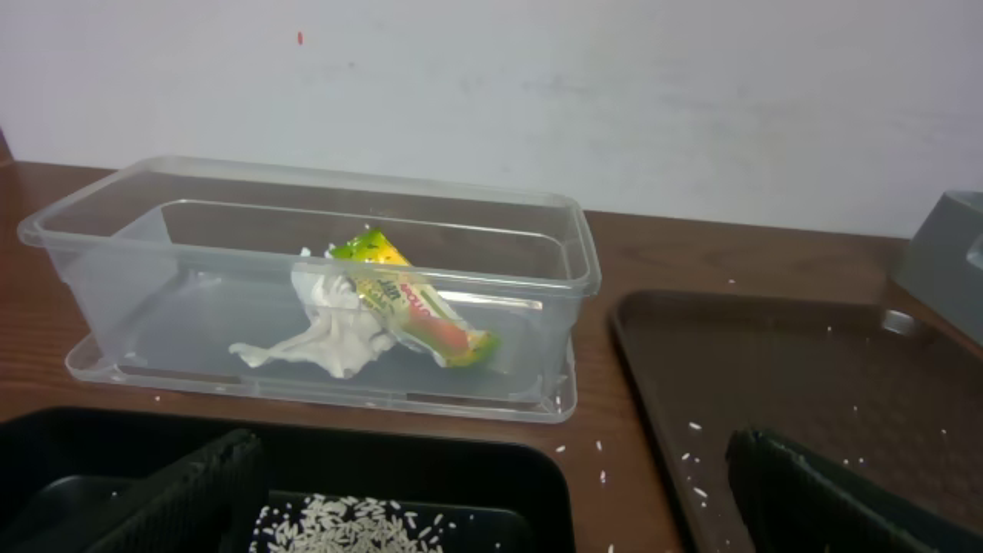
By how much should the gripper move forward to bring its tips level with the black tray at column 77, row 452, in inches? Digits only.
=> 4.5
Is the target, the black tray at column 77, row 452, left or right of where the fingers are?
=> left
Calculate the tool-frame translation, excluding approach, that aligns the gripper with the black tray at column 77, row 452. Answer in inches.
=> left by 8.3, down by 4.6
